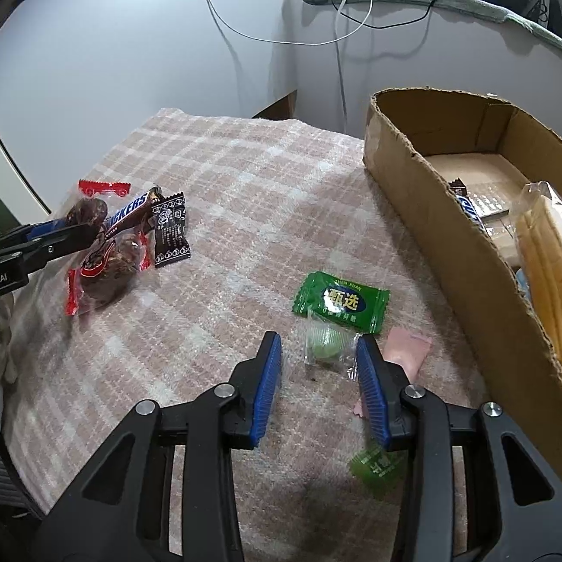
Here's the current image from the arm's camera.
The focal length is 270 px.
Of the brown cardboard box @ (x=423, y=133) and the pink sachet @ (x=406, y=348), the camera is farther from the brown cardboard box.
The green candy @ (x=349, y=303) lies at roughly 13.1 cm from the camera.
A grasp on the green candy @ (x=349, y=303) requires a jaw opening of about 2.2 cm.
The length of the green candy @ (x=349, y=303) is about 4.5 cm.
